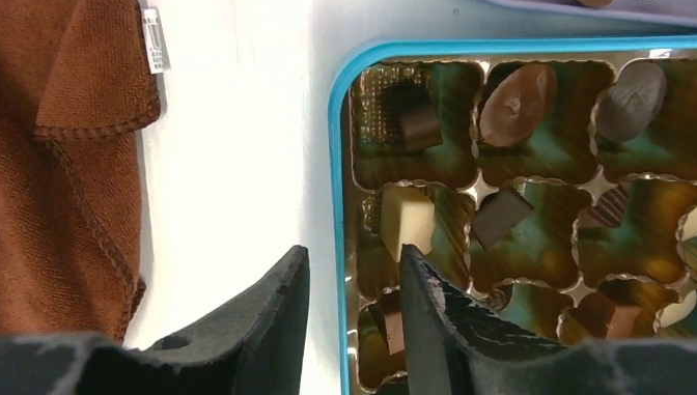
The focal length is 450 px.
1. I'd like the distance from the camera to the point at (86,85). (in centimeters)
16.5 centimeters
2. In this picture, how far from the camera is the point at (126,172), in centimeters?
18.8 centimeters
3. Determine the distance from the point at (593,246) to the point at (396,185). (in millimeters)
93 millimeters
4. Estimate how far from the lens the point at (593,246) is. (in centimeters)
19.1 centimeters
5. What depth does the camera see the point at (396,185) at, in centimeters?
17.2 centimeters
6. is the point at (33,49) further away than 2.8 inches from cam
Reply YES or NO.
YES
